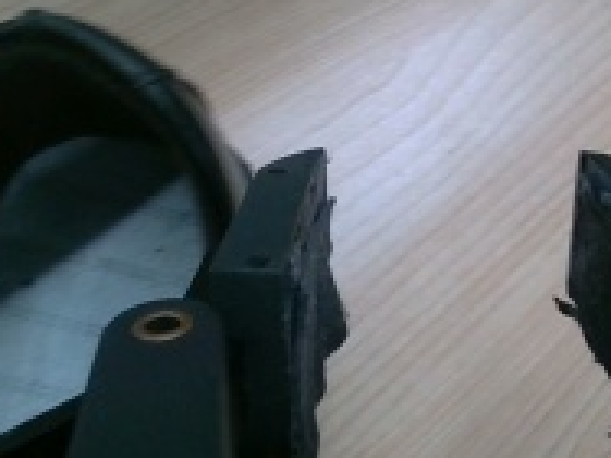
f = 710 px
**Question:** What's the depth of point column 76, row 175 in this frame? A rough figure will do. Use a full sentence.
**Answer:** The depth of point column 76, row 175 is 0.20 metres.

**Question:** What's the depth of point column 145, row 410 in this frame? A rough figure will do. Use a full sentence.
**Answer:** The depth of point column 145, row 410 is 0.06 metres.

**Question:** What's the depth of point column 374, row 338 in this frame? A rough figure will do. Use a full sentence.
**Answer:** The depth of point column 374, row 338 is 0.21 metres.

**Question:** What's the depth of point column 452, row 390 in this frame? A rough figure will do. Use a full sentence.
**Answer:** The depth of point column 452, row 390 is 0.21 metres.

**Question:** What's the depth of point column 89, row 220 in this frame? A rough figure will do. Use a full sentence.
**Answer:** The depth of point column 89, row 220 is 0.20 metres.

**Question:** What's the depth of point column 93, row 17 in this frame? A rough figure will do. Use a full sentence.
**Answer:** The depth of point column 93, row 17 is 0.23 metres.

